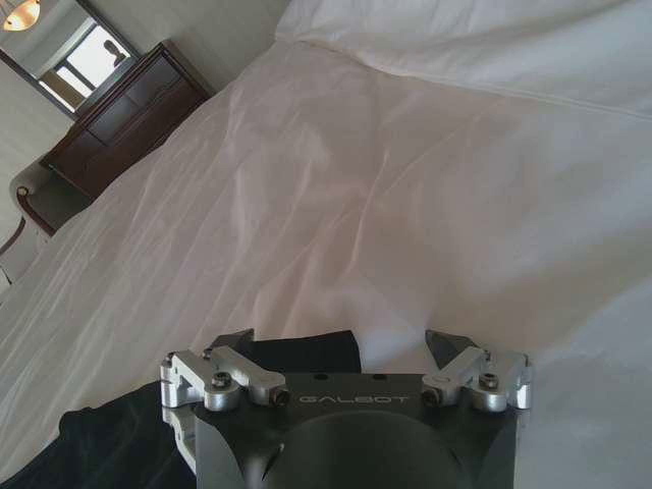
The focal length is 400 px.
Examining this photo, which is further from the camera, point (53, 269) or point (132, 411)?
point (53, 269)

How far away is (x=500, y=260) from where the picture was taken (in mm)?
200

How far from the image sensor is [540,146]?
227 mm

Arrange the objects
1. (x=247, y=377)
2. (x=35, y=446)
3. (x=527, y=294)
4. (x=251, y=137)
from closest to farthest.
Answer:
(x=247, y=377), (x=527, y=294), (x=35, y=446), (x=251, y=137)

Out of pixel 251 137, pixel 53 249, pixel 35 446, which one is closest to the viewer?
pixel 35 446

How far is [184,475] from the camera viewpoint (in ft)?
0.805

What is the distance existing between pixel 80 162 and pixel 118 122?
0.385m

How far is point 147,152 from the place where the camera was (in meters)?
2.715

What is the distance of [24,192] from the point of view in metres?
2.434

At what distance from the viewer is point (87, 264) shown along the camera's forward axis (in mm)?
755

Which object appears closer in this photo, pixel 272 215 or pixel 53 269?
pixel 272 215

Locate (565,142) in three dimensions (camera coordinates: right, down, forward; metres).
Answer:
(0.134, -0.058, 0.217)

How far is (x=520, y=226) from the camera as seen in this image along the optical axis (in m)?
0.204

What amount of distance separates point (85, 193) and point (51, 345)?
258.1cm

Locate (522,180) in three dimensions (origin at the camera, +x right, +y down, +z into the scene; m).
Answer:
(0.112, -0.037, 0.221)

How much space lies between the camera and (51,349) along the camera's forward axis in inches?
21.96

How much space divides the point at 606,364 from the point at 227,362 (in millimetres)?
139

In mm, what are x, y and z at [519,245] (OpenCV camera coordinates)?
(99, -1, 199)

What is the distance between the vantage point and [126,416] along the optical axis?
326mm

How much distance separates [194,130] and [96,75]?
2.383 meters

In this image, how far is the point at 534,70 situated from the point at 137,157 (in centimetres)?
288.8

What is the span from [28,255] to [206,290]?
11.670 ft
